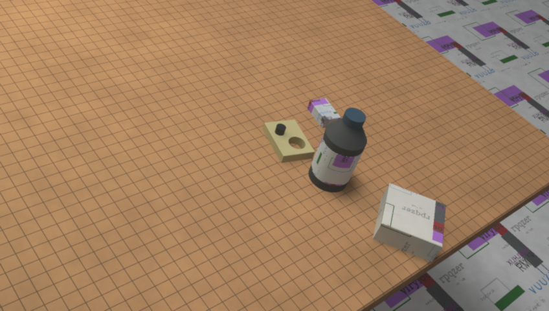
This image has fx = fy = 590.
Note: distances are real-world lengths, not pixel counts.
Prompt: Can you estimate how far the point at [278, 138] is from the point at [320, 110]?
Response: 11 cm.

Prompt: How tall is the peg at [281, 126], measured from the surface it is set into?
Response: 1 cm.

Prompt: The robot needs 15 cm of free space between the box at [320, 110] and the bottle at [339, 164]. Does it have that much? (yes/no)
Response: No.

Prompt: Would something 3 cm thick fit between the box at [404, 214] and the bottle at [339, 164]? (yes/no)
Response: Yes.

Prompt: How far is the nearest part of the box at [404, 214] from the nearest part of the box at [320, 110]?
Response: 16 cm.

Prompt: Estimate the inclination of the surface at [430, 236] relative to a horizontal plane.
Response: 0 degrees.

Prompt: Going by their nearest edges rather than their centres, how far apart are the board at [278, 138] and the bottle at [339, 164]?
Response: 1 cm.

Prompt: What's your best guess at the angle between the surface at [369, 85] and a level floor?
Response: 0 degrees.

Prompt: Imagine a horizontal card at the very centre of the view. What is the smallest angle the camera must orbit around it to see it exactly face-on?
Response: 48 degrees.

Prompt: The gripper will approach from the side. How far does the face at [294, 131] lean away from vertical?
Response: 90 degrees.

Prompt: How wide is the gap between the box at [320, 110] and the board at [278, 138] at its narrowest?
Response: 5 cm.

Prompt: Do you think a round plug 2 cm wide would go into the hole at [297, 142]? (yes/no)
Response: Yes.

